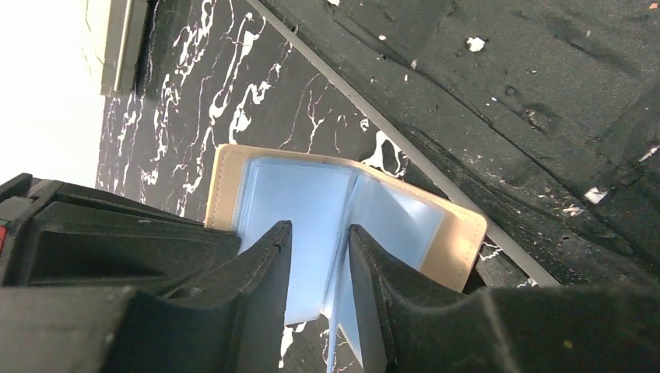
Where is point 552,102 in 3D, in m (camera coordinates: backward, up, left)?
(-0.129, 0.034, -0.089)

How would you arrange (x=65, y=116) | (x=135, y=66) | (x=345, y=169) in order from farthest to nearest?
(x=65, y=116) > (x=135, y=66) > (x=345, y=169)

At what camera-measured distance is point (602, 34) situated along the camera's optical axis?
0.381ft

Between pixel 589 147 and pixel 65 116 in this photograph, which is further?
pixel 65 116

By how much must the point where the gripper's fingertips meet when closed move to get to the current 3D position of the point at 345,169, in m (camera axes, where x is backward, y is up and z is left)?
(-0.029, 0.029, -0.014)

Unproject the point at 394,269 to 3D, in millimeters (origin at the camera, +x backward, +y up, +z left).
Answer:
(-90, -21, -19)

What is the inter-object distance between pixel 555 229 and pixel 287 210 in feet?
0.392

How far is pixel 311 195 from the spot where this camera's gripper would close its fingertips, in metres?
0.029

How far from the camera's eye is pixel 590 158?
0.403ft

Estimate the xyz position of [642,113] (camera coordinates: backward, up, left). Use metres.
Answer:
(-0.111, 0.025, -0.107)

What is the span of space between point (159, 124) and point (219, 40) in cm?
16.7

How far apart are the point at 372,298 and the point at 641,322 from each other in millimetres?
51

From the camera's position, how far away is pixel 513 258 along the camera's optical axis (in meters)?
0.142

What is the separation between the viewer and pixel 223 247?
16.1 centimetres

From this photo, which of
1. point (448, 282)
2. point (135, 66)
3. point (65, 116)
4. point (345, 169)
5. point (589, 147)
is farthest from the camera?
point (65, 116)

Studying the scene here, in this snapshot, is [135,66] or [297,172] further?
[135,66]

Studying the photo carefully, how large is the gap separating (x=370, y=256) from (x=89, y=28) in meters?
0.503

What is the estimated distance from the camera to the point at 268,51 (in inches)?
9.69

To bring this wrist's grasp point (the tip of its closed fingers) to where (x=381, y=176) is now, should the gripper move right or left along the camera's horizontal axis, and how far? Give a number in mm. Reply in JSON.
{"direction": "right", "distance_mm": 32}

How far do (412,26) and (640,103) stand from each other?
0.325 ft

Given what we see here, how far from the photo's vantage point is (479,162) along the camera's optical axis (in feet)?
0.516

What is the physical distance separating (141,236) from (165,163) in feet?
0.983

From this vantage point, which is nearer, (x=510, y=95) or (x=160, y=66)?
(x=510, y=95)

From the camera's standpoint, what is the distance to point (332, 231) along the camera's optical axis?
18.6 cm

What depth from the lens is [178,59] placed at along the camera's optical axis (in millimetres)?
356

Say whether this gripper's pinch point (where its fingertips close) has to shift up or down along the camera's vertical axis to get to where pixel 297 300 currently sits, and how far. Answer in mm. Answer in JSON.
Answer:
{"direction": "down", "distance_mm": 45}

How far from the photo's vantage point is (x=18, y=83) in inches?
21.92
